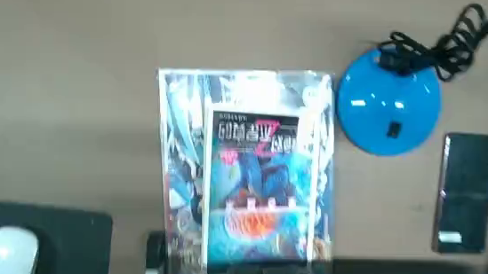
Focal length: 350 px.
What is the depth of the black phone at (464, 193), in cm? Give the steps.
Real size ≈ 16.4 cm
Opposite edges: (458, 252), (471, 134)
Apparent size = √((471 - 458)² + (252 - 134)²) = 119 px
Distance from the camera = focal length × real size / apparent size = 350 × 16.4 / 119 = 48.2 cm
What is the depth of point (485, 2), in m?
0.449
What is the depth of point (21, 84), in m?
0.401
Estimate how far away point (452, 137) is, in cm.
46.1
